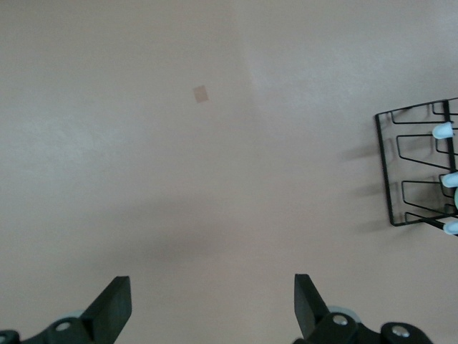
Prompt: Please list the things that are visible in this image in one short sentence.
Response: A black wire rack with pale rounded tips, a small beige square, a light-coloured surface and two dark gripper fingers are visible.

Prompt: Measure the gap from the fingertips to the holder at (444, 130).
Response: 39.5 cm

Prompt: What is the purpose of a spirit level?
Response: A spirit level is used to check whether a surface is horizontal or vertical.

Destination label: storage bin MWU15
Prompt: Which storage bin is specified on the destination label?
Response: Storage bin MWU15

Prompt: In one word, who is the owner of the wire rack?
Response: Unknown

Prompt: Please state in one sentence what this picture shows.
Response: The picture shows a pale, smooth surface with a black wire rack at the right edge and two dark gripper fingers at the bottom.

